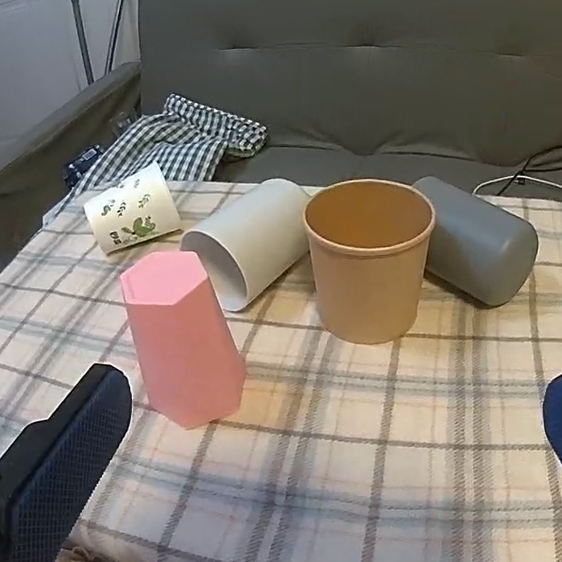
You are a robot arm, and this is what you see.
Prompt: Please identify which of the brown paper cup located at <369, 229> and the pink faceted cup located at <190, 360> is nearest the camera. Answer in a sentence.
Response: In the depth comparison of the brown paper cup located at <369, 229> and the pink faceted cup located at <190, 360>, the closer one is the pink faceted cup.

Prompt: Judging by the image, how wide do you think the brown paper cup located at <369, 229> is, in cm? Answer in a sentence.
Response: From the image, the width of the brown paper cup located at <369, 229> is estimated at 7.0 centimetres.

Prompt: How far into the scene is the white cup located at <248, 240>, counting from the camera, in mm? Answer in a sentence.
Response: Seen from the camera, the white cup located at <248, 240> lies at a depth of 347 millimetres.

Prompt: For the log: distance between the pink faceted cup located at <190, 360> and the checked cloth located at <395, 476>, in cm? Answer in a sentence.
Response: distance from the pink faceted cup located at <190, 360> to the checked cloth located at <395, 476> is roughly 13.1 centimetres

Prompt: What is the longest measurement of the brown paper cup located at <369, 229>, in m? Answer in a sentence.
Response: The longest visible dimension of the brown paper cup located at <369, 229> is 0.116 metres.

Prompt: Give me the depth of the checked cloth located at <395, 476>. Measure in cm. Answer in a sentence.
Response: The checked cloth located at <395, 476> lies at roughly 25.0 centimetres from the camera.

